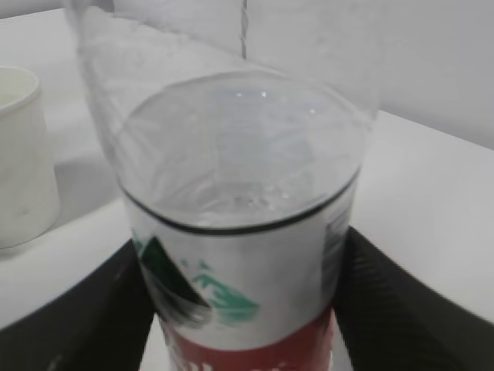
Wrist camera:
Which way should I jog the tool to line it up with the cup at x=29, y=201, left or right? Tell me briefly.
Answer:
Measured against the claw, the cup at x=29, y=201 lies left.
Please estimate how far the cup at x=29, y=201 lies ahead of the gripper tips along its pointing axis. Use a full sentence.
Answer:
Along the tool axis, the cup at x=29, y=201 sits beyond the tool tip by 11.5 centimetres.
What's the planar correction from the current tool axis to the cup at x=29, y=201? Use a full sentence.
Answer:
Move the gripper 13.3 centimetres to the left and 4.3 centimetres down.
